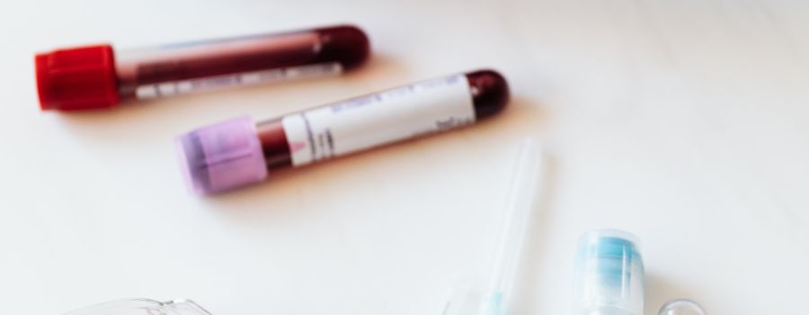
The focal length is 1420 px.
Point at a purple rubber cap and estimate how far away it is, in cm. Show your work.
Pixel: (222, 156)
Opposite edges: (182, 163), (261, 149)
Size in pixels = sqrt((261 - 182)^2 + (163 - 149)^2) = 80 px
True size ≈ 1.9 cm
Distance from the camera = focal length * true size / size in pixels = 1420 * 1.9 / 80 = 33.7 cm
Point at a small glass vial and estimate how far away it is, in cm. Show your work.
Pixel: (191, 66)
Opposite edges: (38, 85), (367, 47)
Size in pixels = sqrt((367 - 38)^2 + (85 - 47)^2) = 331 px
True size ≈ 8.1 cm
Distance from the camera = focal length * true size / size in pixels = 1420 * 8.1 / 331 = 34.7 cm
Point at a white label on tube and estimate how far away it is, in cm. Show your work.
Pixel: (235, 80)
Opposite edges: (135, 93), (342, 66)
Size in pixels = sqrt((342 - 135)^2 + (93 - 66)^2) = 209 px
True size ≈ 5.2 cm
Distance from the camera = focal length * true size / size in pixels = 1420 * 5.2 / 209 = 35.3 cm
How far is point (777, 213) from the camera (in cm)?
32.7
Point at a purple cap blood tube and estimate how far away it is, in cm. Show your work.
Pixel: (336, 130)
Opposite edges: (185, 165), (506, 86)
Size in pixels = sqrt((506 - 185)^2 + (165 - 86)^2) = 331 px
True size ≈ 7.9 cm
Distance from the camera = focal length * true size / size in pixels = 1420 * 7.9 / 331 = 33.9 cm
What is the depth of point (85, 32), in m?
0.36
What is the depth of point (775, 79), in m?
0.35
